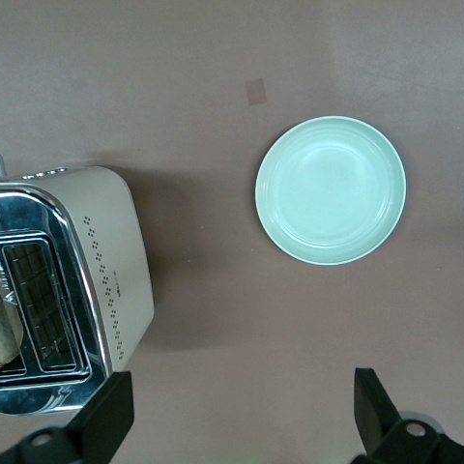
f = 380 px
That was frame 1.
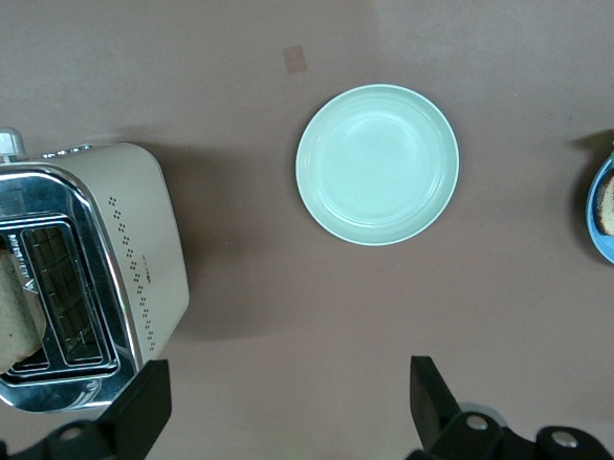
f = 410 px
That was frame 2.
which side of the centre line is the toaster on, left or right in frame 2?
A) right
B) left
B
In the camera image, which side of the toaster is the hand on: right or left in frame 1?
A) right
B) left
A
